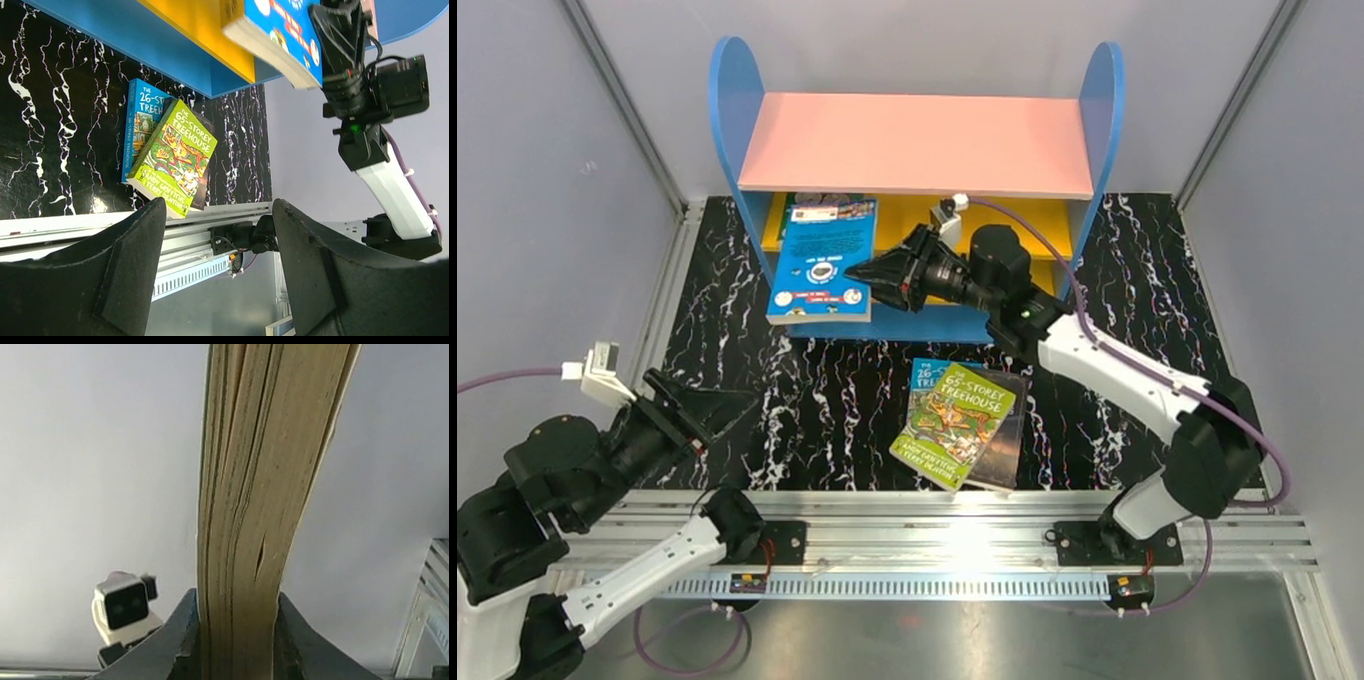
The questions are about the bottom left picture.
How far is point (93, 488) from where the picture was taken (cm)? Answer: It's about 66.6 centimetres away.
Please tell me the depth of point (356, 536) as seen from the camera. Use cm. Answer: Somewhere near 70.4 centimetres.
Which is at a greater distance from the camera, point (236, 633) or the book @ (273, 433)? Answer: Probably point (236, 633).
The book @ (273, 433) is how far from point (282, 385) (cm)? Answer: Straight line: 0.9 centimetres.
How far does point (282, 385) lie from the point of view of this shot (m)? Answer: Estimated at 0.087 metres.
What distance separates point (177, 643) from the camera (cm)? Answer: Looks like 10.1 centimetres.
